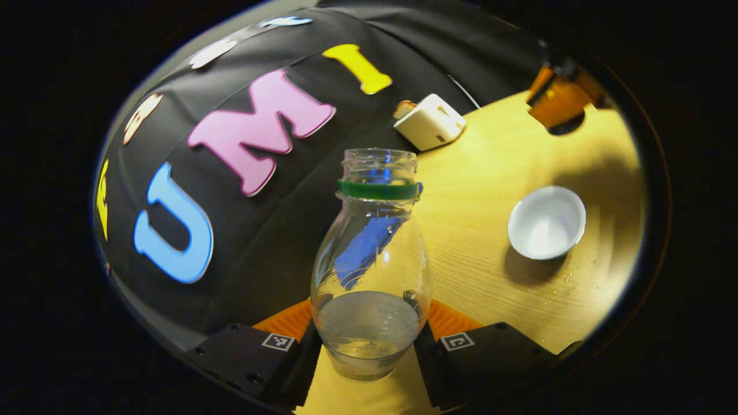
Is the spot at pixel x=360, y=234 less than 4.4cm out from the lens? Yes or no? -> no
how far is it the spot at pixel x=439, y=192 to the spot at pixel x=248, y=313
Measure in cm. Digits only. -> 69.7
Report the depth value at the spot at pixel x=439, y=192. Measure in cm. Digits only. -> 39.8
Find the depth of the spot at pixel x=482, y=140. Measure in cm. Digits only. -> 37.4
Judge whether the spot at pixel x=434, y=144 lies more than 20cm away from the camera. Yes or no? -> yes
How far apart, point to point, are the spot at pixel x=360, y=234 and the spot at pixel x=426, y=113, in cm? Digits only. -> 53.3
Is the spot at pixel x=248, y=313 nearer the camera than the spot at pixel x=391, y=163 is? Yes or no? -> no
